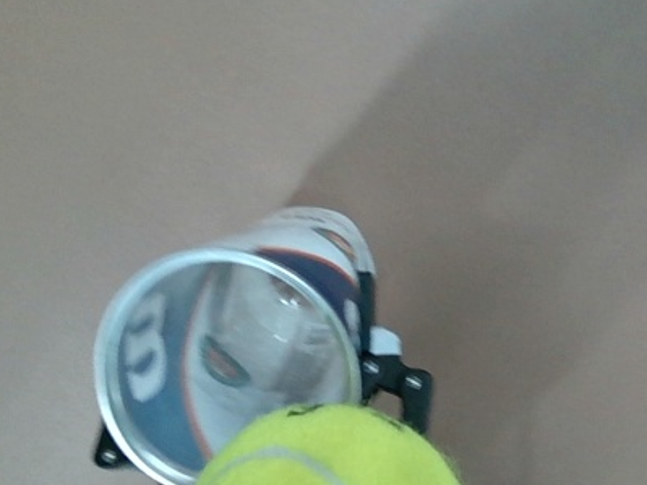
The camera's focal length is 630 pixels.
1. Tell me if the surface at (68, 287) is nearer to the camera than 37 inches. (Y/N)
Y.
2. Distance from camera to the surface at (218, 13) minus distance to the surface at (351, 467): what is it?
9.4 inches.
3. Estimate how far from the lens the surface at (248, 133) is.
14.7 inches.
4. Please compute the straight-line distance between the surface at (248, 133) and the surface at (540, 432).
10.3 inches.
5. How far is the surface at (68, 287) to the surface at (587, 93)?
13.2 inches.
6. Measure the surface at (351, 467) to the surface at (166, 26), straight line.
12.2 inches.
7. Distance of the surface at (587, 93) from camera < 34 inches? (Y/N)
Y.
8. Is the camera more than 10 inches away from the surface at (540, 432)? (Y/N)
Y.
